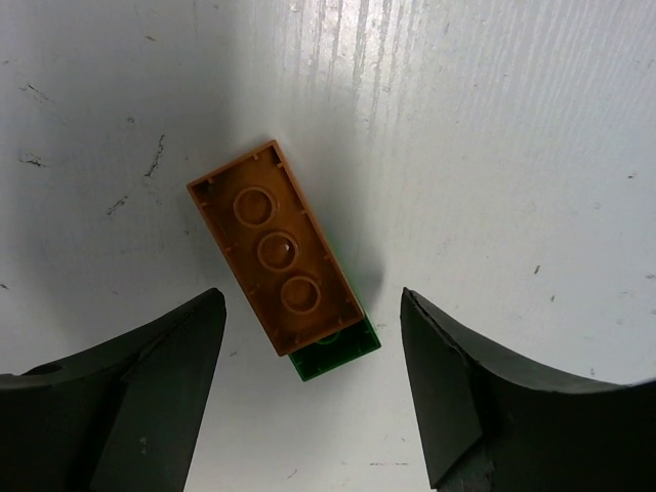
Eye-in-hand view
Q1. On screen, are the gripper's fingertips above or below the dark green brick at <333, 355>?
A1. above

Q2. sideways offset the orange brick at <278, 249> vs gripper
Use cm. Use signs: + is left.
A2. 1.0

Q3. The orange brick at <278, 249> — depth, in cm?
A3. 12.9

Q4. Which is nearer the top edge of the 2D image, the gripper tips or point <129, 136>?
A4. point <129, 136>

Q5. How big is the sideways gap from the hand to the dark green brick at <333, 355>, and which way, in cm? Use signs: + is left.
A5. -0.8

